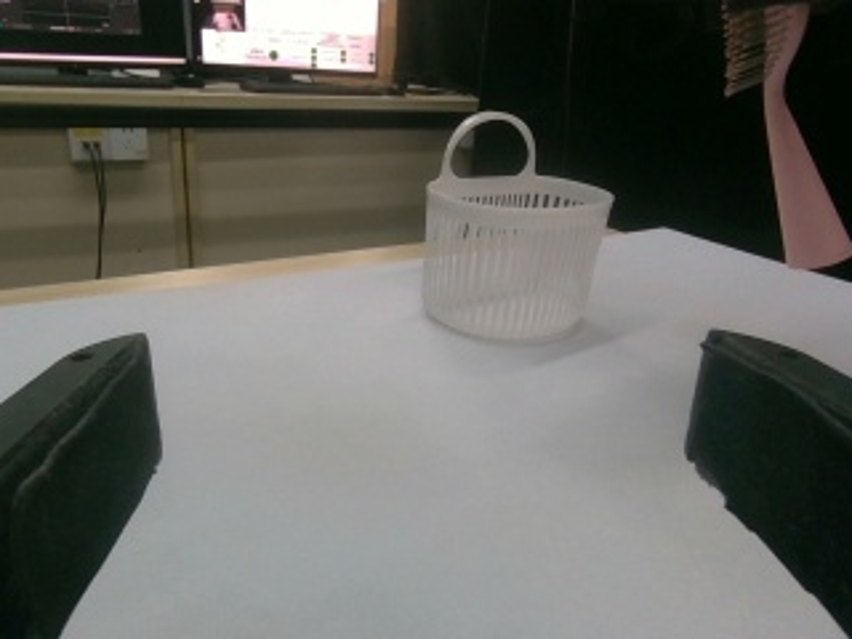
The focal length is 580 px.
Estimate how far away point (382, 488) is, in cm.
25.7
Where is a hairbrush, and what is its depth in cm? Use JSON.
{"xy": [794, 147], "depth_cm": 30.3}
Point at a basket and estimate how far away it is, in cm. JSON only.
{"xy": [517, 251], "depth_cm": 36.4}
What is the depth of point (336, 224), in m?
1.722
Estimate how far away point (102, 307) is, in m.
0.409
